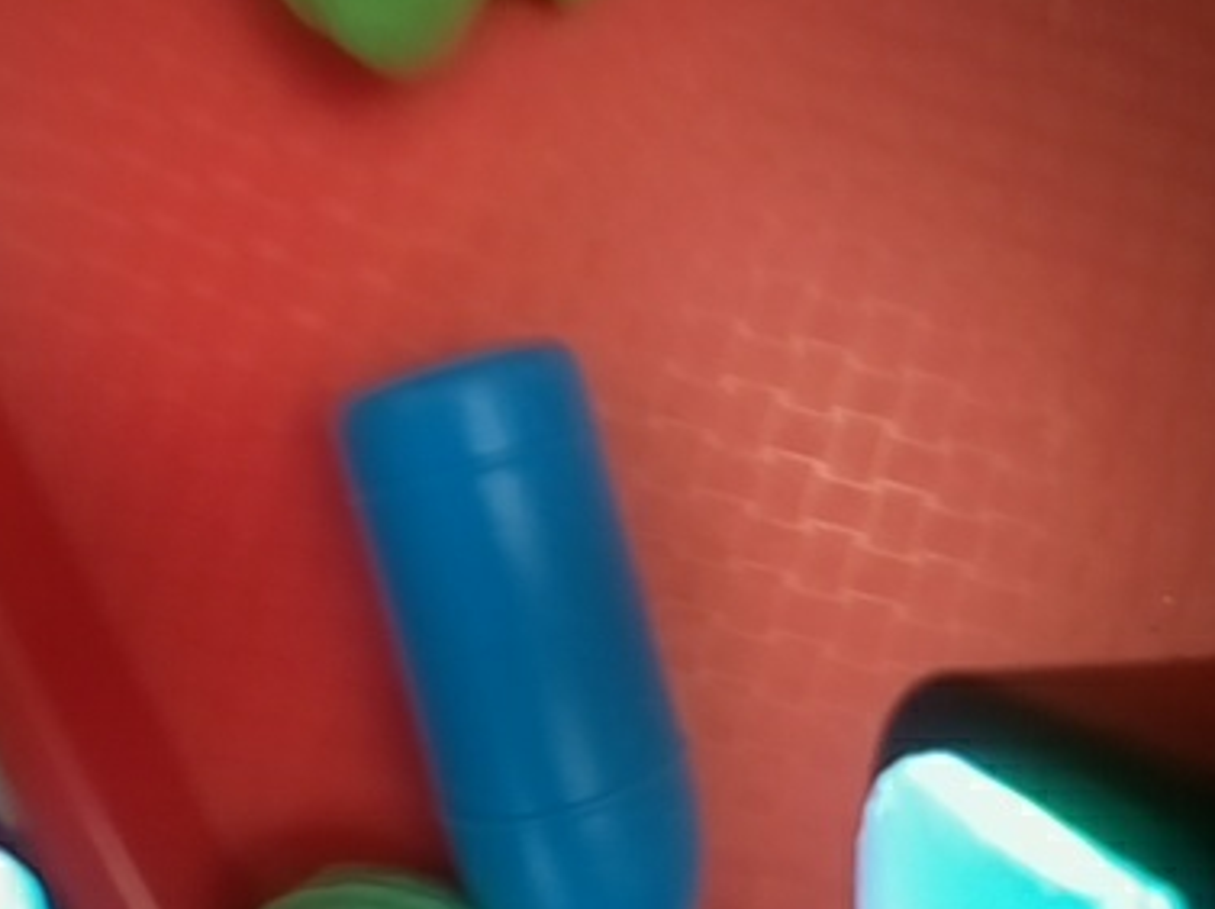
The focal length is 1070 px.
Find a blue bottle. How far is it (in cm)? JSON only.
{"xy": [481, 491], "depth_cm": 12.4}
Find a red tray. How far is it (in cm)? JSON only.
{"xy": [1010, 195], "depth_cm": 15.4}
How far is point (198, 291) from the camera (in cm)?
15.6
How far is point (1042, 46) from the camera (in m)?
0.155
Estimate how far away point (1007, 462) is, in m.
0.152
